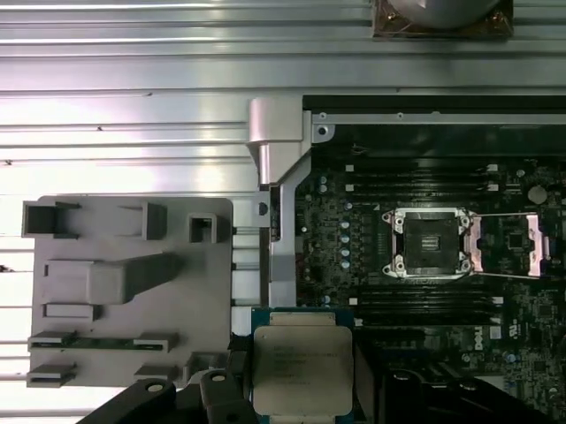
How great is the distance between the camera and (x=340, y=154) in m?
0.362

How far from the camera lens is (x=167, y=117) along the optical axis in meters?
0.395

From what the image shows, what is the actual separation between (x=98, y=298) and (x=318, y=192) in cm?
22.7

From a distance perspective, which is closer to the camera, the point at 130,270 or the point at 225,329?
the point at 130,270

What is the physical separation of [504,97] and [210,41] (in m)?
0.311

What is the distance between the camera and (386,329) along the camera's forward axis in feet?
1.202

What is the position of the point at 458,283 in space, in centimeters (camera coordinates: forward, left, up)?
(36.8, -18.7, -7.1)

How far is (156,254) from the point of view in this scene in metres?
0.349

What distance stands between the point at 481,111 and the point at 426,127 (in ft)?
0.111

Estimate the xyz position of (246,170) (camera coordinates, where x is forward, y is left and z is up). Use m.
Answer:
(0.392, 0.039, 0.053)

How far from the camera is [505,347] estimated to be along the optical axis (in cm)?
36.7

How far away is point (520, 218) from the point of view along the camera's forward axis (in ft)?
1.219

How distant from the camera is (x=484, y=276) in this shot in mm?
370

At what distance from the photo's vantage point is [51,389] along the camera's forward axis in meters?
0.385

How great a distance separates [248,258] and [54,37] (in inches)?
13.35

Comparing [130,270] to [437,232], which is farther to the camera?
[437,232]

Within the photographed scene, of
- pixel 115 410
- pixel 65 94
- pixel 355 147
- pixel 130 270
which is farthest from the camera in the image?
pixel 65 94

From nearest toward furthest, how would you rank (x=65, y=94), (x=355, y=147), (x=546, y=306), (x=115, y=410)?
(x=115, y=410) < (x=355, y=147) < (x=546, y=306) < (x=65, y=94)

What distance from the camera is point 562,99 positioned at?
0.223 m

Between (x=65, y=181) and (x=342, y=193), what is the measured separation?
31.0 cm

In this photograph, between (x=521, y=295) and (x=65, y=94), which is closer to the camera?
(x=521, y=295)

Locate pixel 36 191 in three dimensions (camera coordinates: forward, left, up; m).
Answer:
(0.392, 0.277, 0.029)

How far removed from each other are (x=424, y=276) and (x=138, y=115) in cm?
36.2
